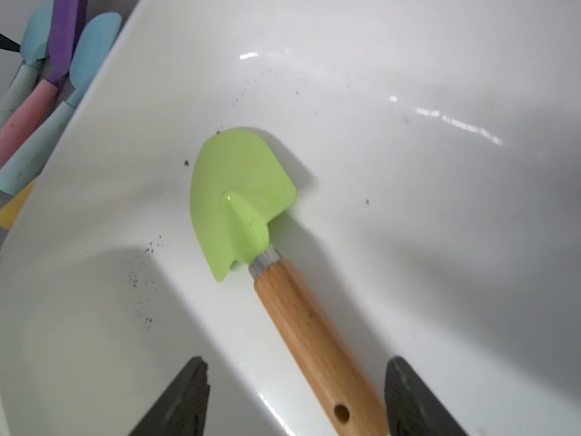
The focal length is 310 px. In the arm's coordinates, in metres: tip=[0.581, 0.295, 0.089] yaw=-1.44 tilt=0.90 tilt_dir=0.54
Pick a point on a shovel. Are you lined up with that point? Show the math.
Shovel: pixel (243, 198)
Where the gripper would land if lowered vertically: (348, 354)
Offset right in the picture ≈ -0.053 m
Offset up in the picture ≈ 0.071 m
Picture right, in the arm's axes = (cos(yaw), sin(yaw)) = (cos(-1.44), sin(-1.44)) = (0.130, -0.991)
Picture up, in the arm's axes = (-sin(yaw), cos(yaw)) = (0.991, 0.130)
Move = offset right × picture right + offset up × picture up = -0.053 × (0.130, -0.991) + 0.071 × (0.991, 0.130) = (0.063, 0.062) m
Goal = tip + move = (0.581, 0.295) + (0.063, 0.062) = (0.644, 0.357) m
Length of the move = √(0.063² + 0.062²) = 0.088 m
Lined up (within 0.02 m)? 0.088 ≥ 0.02, so no
